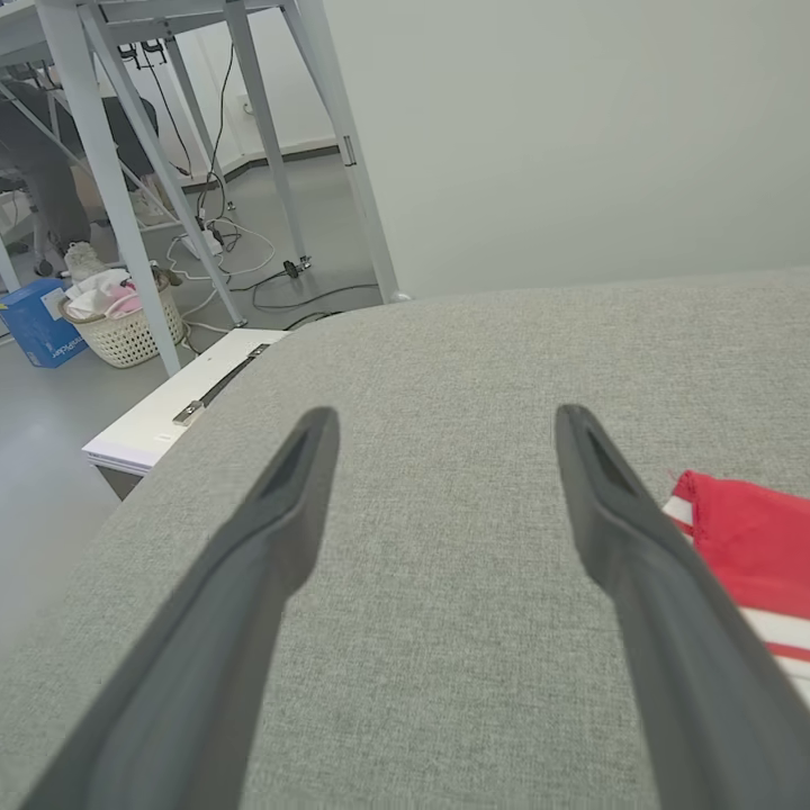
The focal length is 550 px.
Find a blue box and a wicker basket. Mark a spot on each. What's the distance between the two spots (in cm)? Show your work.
Blue box: at (47, 335), depth ≈ 149.3 cm
Wicker basket: at (117, 335), depth ≈ 133.6 cm
Difference across the image ≈ 28.8 cm
Depth difference = 149.3 − 133.6 = 15.7 cm
Distance = √(difference across the image² + depth difference²) = √(28.8² + 15.7²) = 32.8 cm
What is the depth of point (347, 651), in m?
0.225
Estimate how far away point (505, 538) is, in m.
0.248
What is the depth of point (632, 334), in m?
0.353
